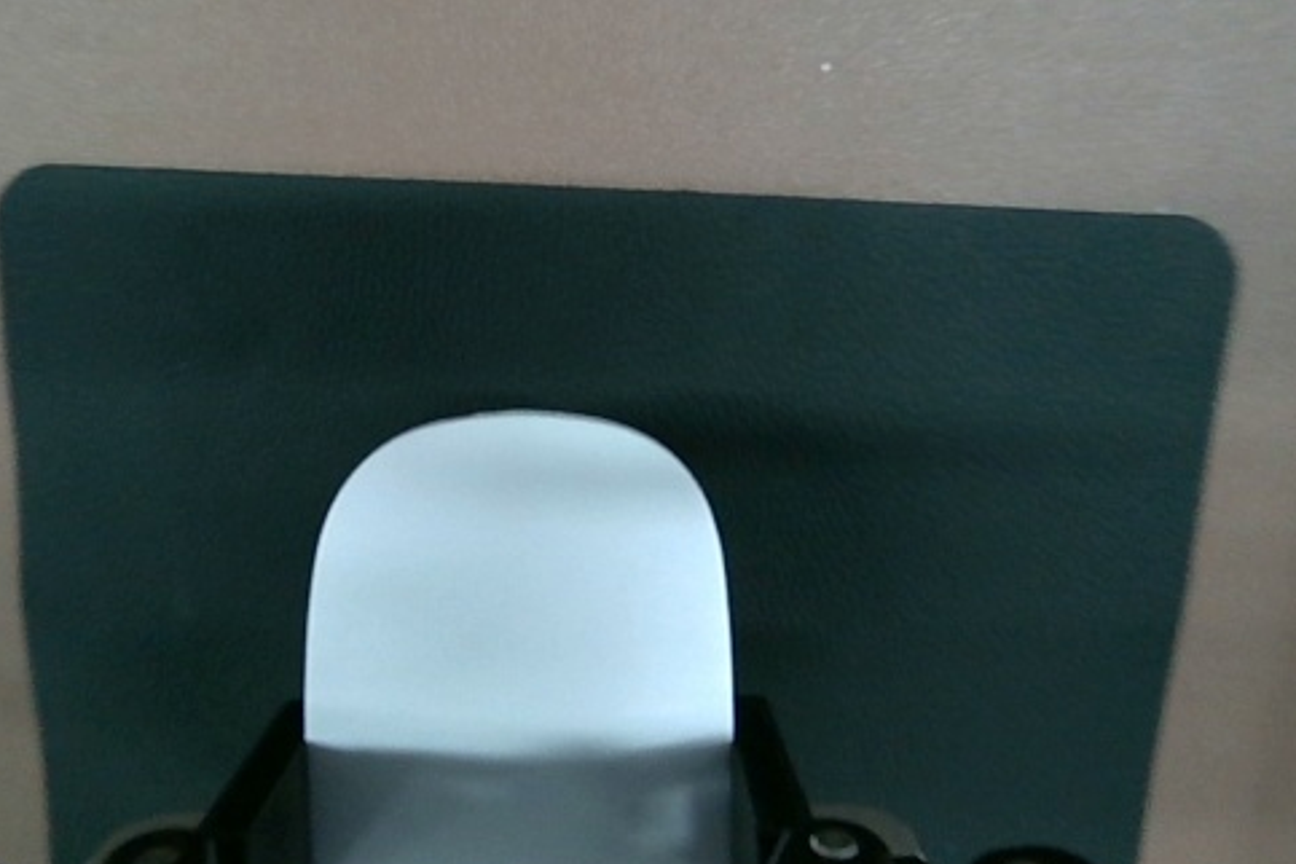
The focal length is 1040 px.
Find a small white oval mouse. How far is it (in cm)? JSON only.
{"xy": [521, 656], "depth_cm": 15.0}
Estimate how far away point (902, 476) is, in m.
0.18
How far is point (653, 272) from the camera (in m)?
0.17
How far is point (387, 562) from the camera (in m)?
0.15
